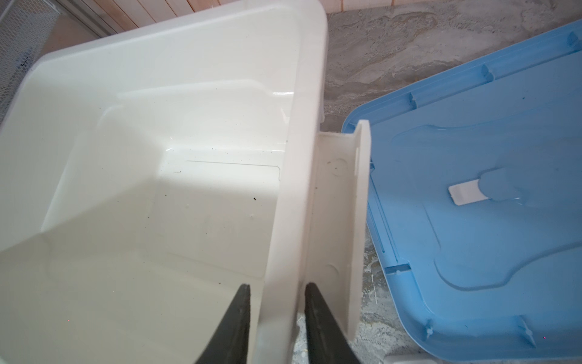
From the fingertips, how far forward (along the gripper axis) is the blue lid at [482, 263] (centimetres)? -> Approximately 6.9 cm
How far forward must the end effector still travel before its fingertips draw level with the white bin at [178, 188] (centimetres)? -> Approximately 21.7 cm
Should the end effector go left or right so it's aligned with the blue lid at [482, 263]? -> Right
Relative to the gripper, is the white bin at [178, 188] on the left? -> Yes
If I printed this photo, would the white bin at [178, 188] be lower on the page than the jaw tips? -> No
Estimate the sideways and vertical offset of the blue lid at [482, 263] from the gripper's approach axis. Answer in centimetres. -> Right by 18.9 cm, down by 6.0 cm
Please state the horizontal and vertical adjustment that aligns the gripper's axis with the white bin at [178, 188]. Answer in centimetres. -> Left by 14.9 cm, down by 6.9 cm
